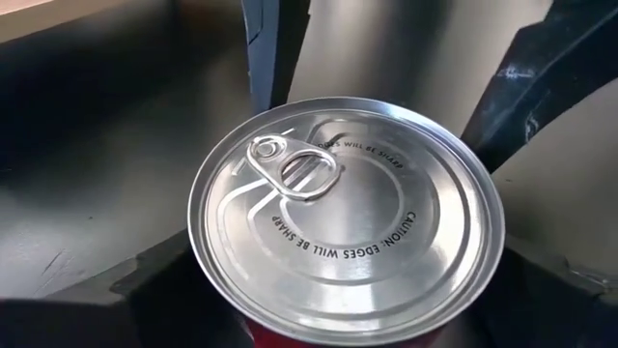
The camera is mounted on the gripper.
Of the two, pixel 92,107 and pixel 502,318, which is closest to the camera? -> Pixel 502,318
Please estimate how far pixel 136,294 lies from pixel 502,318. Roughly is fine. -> Approximately 9 centimetres
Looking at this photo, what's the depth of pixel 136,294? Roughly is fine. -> Approximately 6 centimetres
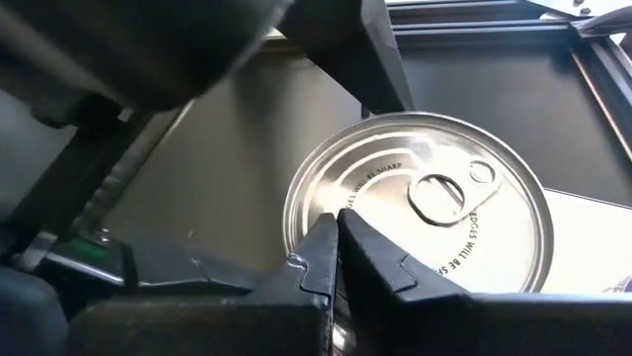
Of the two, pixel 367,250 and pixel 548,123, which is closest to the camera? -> Pixel 367,250
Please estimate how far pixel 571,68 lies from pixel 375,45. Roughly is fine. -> Approximately 25 centimetres
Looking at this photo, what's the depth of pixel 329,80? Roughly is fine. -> Approximately 30 centimetres
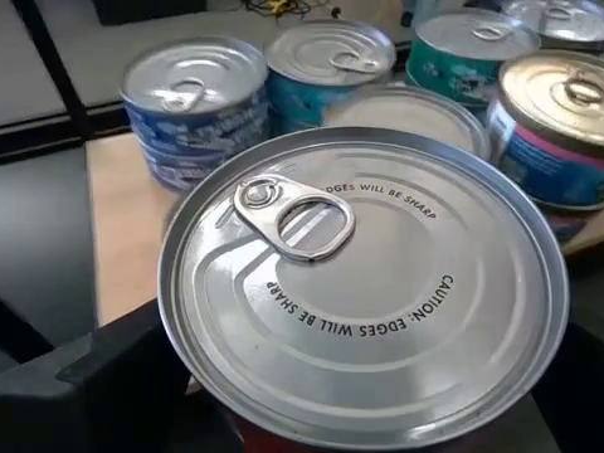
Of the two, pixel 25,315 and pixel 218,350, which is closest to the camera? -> Pixel 218,350
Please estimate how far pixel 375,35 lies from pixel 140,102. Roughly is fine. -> Approximately 16 centimetres
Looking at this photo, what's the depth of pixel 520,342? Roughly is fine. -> Approximately 7 centimetres
